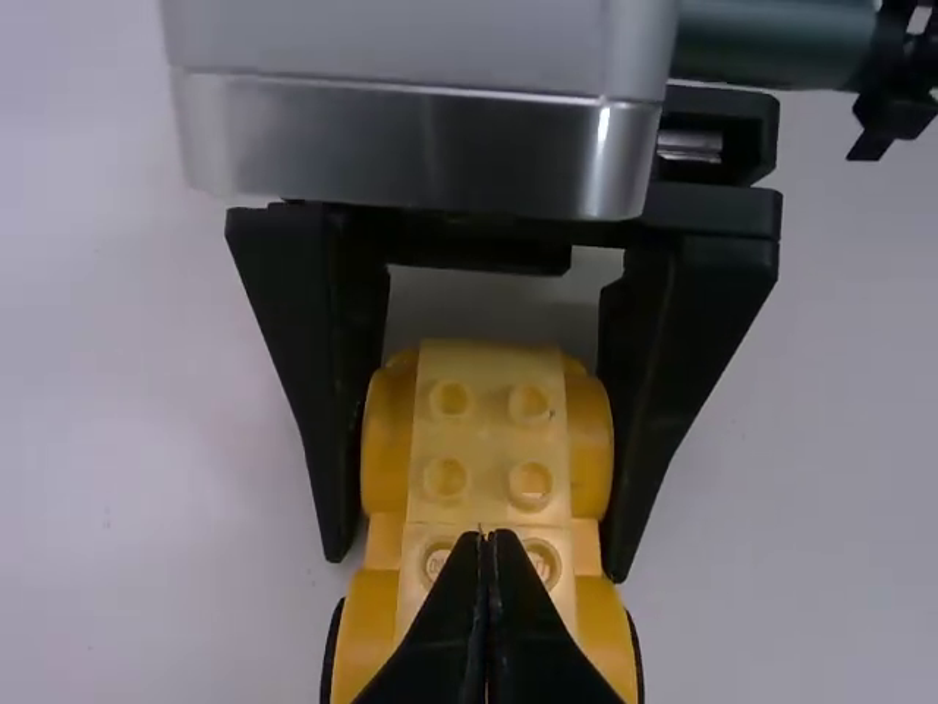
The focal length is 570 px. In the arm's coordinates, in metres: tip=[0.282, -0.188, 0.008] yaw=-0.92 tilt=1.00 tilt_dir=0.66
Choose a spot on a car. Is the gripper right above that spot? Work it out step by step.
Car: pixel (487, 442)
Going straight down, the gripper lands at: (486, 606)
Error right in the image ≈ 0.001 m
Error up in the image ≈ 0.026 m
Image right, in the arm's axes = (cos(yaw), sin(yaw)) = (cos(-0.92), sin(-0.92)) = (0.606, -0.796)
Image up, in the arm's axes = (-sin(yaw), cos(yaw)) = (0.796, 0.606)
Move = error right * image right + error up * image up = 0.001 * (0.606, -0.796) + 0.026 * (0.796, 0.606) = (0.021, 0.015) m
Goal = tip + move = (0.282, -0.188) + (0.021, 0.015) = (0.303, -0.173) m
Distance to move = sqrt(0.021^2 + 0.015^2) = 0.026 m
Lined up (within 0.02 m)? 0.026 >= 0.02, so no
